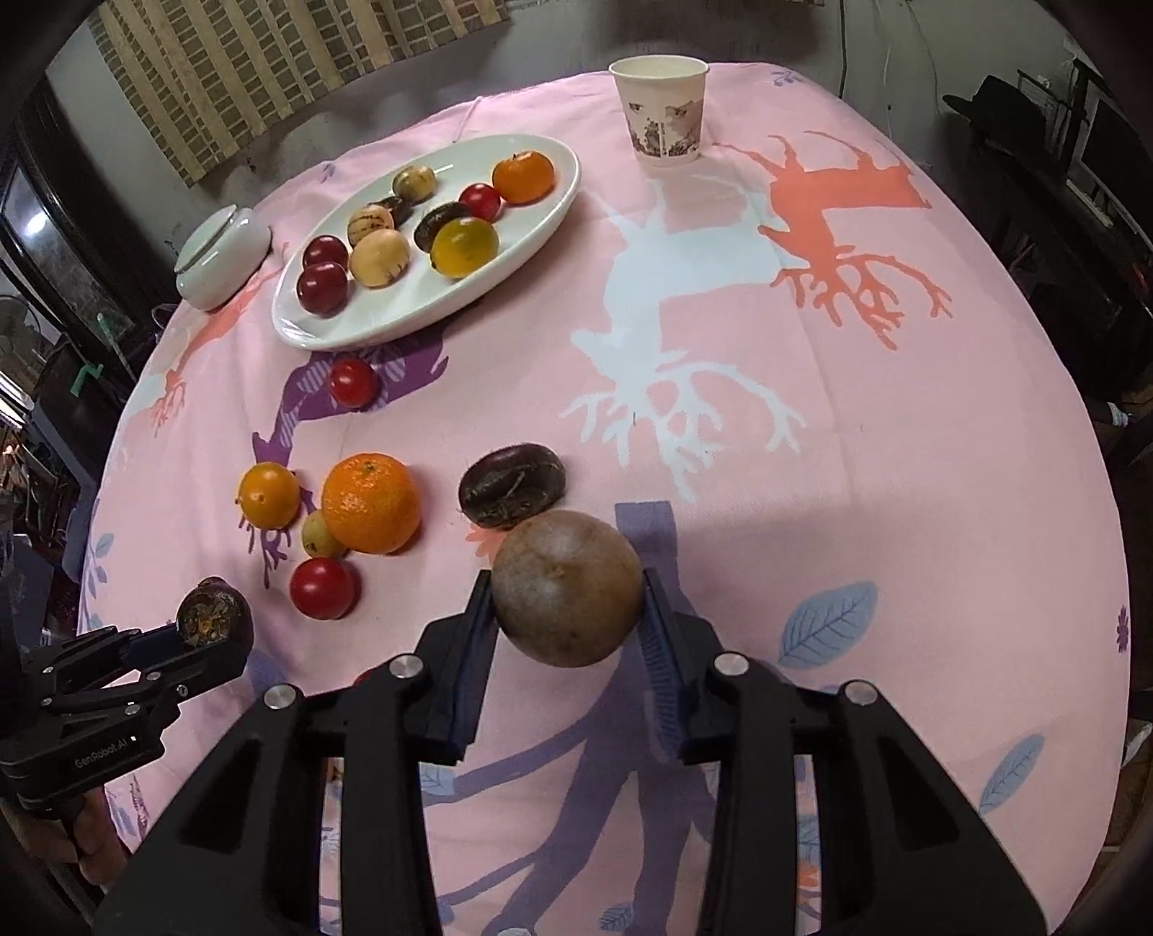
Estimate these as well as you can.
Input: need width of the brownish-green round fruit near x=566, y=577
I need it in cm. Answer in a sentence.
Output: From the image, the width of the brownish-green round fruit near x=566, y=577 is estimated at 3.8 centimeters.
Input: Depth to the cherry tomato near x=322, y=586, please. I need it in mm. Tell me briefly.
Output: The cherry tomato near x=322, y=586 sits 175 millimeters from the camera.
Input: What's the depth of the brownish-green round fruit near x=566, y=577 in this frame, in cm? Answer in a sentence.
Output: From the viewpoint of this photo, the brownish-green round fruit near x=566, y=577 is 10.2 centimeters away.
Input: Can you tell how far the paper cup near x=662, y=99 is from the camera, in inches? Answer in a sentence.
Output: In this image, the depth of the paper cup near x=662, y=99 is roughly 8.6 inches.
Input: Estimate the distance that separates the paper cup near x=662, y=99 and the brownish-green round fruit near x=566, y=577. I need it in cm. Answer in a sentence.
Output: In the real scene, the paper cup near x=662, y=99 and the brownish-green round fruit near x=566, y=577 are separated by 31.0 centimeters, point to point.
